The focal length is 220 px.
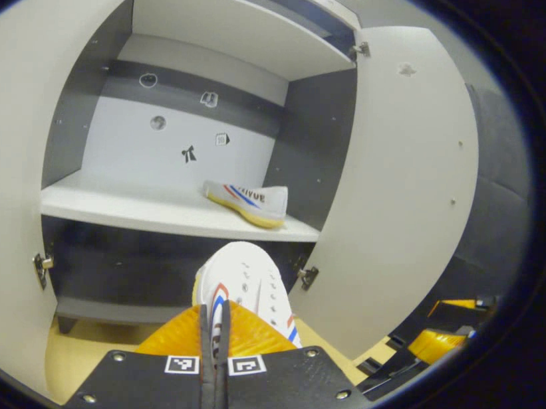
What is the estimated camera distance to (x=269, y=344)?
0.085m

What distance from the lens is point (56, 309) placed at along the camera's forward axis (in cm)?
17.5

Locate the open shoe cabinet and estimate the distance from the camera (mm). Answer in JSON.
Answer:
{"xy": [187, 210], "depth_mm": 347}

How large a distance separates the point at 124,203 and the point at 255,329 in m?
0.292

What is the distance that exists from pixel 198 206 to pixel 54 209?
0.859 feet

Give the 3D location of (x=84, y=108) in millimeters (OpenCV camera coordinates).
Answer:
(-344, -217, 245)

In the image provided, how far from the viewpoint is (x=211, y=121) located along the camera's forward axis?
0.495m

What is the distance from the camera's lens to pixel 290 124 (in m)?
0.587

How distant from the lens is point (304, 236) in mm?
433

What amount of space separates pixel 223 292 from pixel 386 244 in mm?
344

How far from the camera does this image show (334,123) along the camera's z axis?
18.83 inches

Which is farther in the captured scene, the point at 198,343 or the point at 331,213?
the point at 331,213

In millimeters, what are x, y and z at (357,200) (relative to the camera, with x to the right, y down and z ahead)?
(180, -9, 425)

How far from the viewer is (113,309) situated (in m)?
0.268

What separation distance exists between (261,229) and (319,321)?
0.978 ft

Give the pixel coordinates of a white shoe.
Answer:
[247,284]

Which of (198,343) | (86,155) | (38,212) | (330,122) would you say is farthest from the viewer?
(330,122)

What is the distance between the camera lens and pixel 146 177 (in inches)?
17.83

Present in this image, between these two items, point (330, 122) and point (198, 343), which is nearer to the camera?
point (198, 343)
